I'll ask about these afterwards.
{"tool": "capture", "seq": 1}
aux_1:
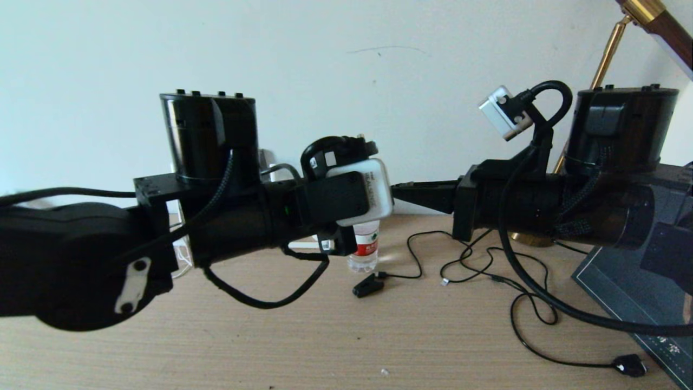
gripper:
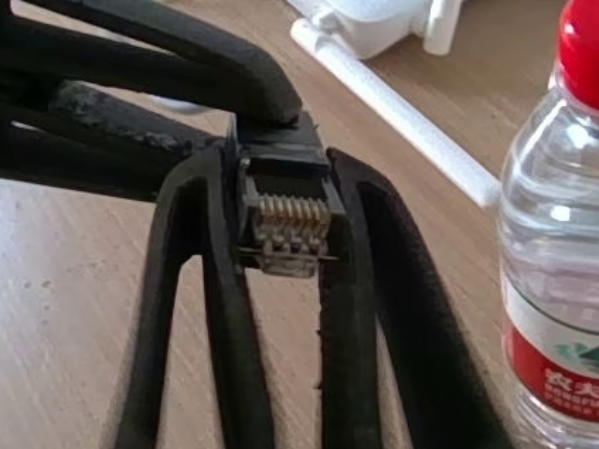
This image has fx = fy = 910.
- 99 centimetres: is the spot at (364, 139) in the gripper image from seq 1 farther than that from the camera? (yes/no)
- No.
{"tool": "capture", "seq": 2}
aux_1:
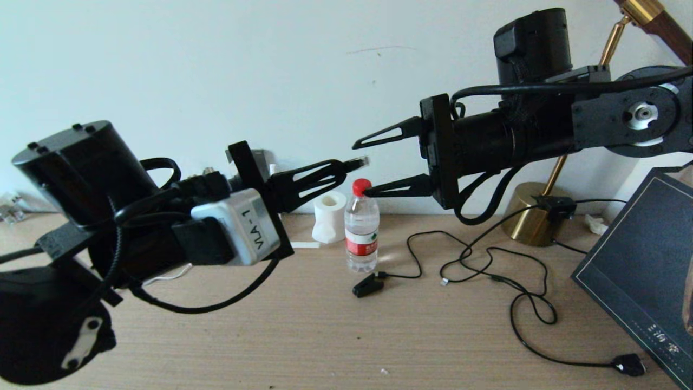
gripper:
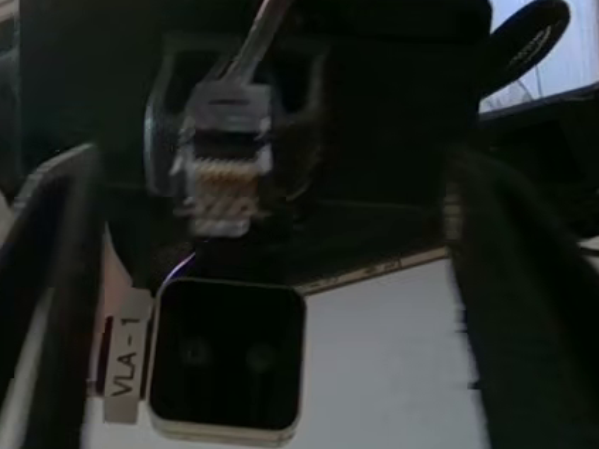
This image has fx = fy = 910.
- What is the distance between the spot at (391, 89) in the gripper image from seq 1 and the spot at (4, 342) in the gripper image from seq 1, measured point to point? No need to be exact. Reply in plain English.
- About 23 centimetres apart.
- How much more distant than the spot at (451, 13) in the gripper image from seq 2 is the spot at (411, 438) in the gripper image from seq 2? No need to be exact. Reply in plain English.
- About 188 centimetres.
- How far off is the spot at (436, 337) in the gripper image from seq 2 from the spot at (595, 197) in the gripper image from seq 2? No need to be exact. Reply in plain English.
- Best guess: 173 centimetres.
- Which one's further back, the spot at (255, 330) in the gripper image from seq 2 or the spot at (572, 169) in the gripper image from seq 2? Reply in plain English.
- That's the spot at (572, 169) in the gripper image from seq 2.
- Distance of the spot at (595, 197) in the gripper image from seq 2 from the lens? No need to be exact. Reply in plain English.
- 56 centimetres, roughly.
